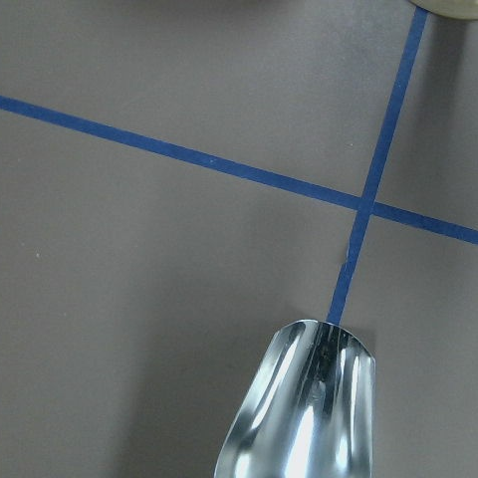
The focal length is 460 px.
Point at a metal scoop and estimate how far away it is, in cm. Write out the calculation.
Location: (303, 420)
Edge pixels: (244, 398), (372, 398)
Apparent span = 372 - 244 = 128 px
Physical span: about 8.7 cm
Depth = focal length * physical span / apparent span = 460 * 8.7 / 128 = 31.3 cm
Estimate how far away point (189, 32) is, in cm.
34.8
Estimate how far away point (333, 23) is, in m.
0.35
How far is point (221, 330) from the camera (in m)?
0.33
